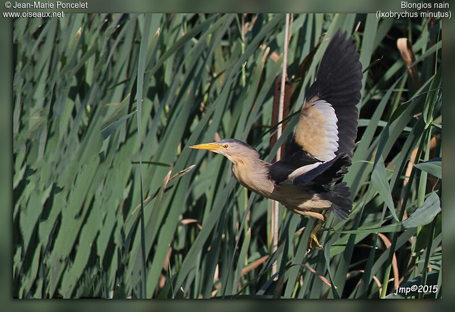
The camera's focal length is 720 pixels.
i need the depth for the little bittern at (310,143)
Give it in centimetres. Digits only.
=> 113.5
